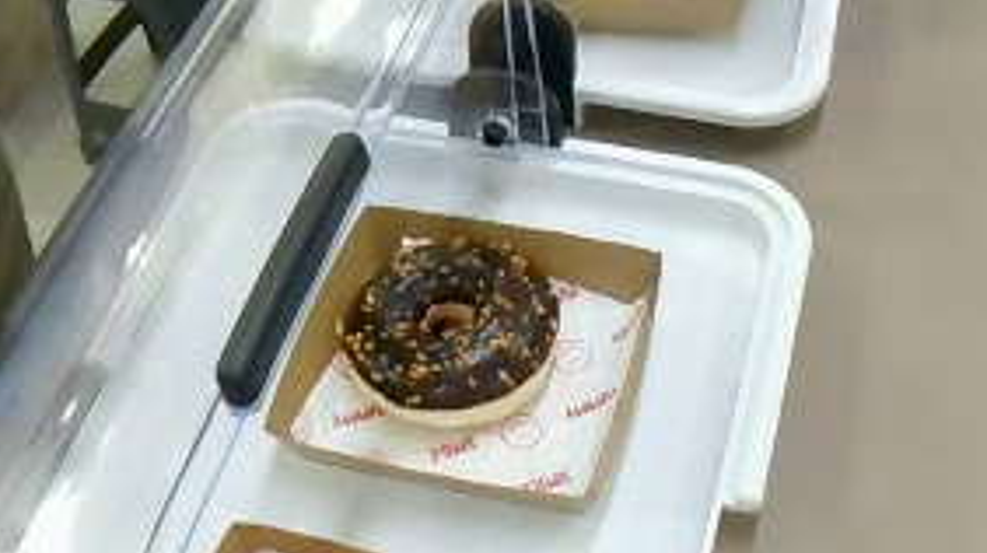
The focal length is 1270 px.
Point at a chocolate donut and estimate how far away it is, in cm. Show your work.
Position in the image: (453, 327)
Edges: (349, 315), (553, 349)
Apparent span = √((553 − 349)² + (349 − 315)²) = 207 px
True span ≈ 8.9 cm
Distance = focal length × true span / apparent span = 1270 × 8.9 / 207 = 54.6 cm
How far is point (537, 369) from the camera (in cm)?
53.3
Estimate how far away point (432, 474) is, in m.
0.505
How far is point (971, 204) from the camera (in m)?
0.615
